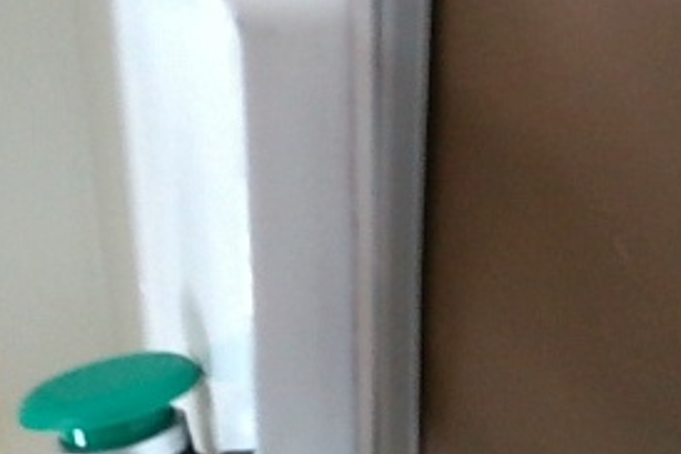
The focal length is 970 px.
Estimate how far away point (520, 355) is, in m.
0.27
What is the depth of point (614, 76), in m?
0.21
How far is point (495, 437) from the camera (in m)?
0.29
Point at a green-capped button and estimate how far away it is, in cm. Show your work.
Pixel: (108, 405)
Opposite edges: (21, 423), (194, 385)
Size in the image = sqrt((194 - 21)**2 + (423 - 385)**2) = 177 px
Actual size ~ 3.4 cm
Distance = focal length * actual size / size in the image = 970 * 3.4 / 177 = 18.6 cm
